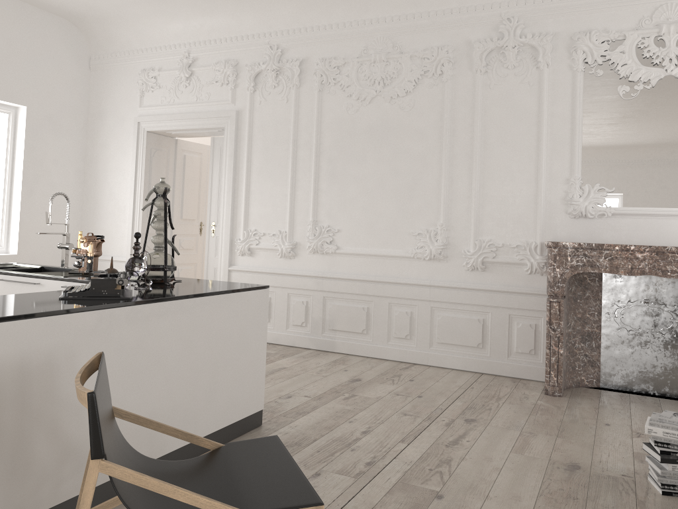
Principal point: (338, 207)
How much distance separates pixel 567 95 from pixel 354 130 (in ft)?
6.83

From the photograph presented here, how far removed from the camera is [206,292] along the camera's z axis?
320 cm

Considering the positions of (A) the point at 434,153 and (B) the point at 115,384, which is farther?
(A) the point at 434,153

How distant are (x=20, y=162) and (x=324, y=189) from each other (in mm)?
3754

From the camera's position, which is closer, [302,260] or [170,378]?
[170,378]

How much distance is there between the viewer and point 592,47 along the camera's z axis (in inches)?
202

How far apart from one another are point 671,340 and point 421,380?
6.89 feet

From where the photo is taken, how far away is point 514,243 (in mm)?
5350

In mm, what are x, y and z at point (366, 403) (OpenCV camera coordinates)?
(201, 1435, 4282)

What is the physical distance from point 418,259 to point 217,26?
363 cm

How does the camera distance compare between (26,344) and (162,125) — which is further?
(162,125)

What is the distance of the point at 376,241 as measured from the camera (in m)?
5.93

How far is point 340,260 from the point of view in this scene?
6.09 metres

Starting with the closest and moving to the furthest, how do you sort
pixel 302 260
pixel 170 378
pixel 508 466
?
pixel 170 378, pixel 508 466, pixel 302 260

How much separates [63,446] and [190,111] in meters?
5.19

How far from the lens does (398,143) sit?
19.3 feet

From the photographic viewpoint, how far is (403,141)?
5868mm

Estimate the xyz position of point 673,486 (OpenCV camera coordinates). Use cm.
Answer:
(167, 140, 293)

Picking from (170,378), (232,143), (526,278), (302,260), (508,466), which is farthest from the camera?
(232,143)

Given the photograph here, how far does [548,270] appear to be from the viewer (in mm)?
4782

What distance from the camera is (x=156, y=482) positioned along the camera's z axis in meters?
1.68

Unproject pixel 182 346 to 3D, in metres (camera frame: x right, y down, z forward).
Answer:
(-0.81, 0.72, 3.02)

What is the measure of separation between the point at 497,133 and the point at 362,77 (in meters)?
1.53
